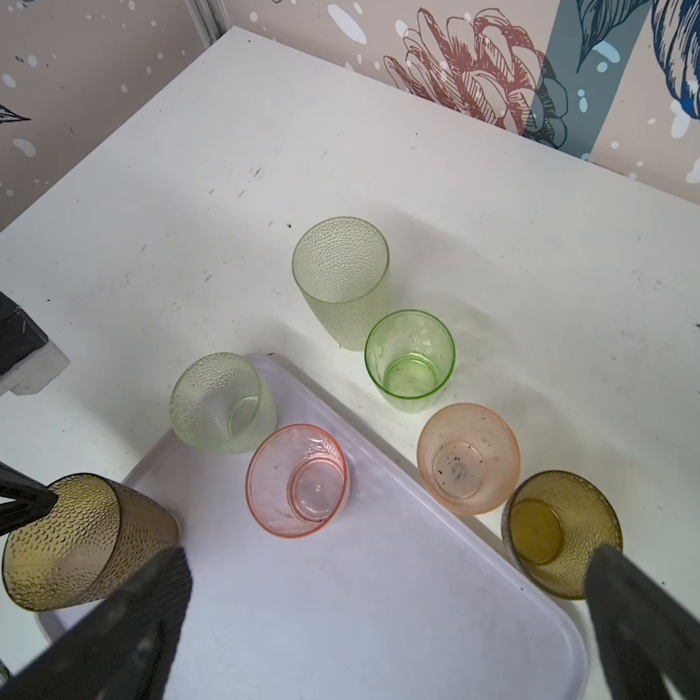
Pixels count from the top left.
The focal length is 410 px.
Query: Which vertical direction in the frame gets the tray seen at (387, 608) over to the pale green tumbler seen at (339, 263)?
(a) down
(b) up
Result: (b) up
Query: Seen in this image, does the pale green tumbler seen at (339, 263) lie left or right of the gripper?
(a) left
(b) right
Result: (a) left
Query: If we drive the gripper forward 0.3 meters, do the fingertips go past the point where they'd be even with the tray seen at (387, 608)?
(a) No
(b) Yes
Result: (b) Yes
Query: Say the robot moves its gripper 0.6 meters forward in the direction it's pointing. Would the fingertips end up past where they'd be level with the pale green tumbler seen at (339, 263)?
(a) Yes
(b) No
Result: (a) Yes
